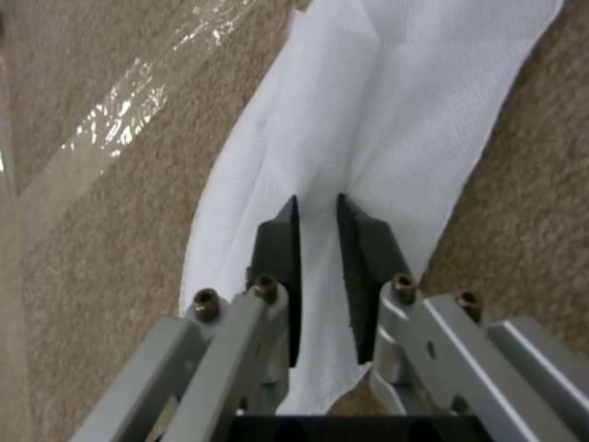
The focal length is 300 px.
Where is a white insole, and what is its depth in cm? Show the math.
Pixel: (381, 122)
Edges: (242, 114), (448, 221)
Span in pixels = √((448 - 242)² + (221 - 114)²) = 232 px
True span ≈ 9.9 cm
Depth = focal length × true span / span in pixels = 300 × 9.9 / 232 = 12.8 cm
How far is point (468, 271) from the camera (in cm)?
10.5
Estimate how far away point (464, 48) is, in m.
0.112
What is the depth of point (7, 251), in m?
0.225
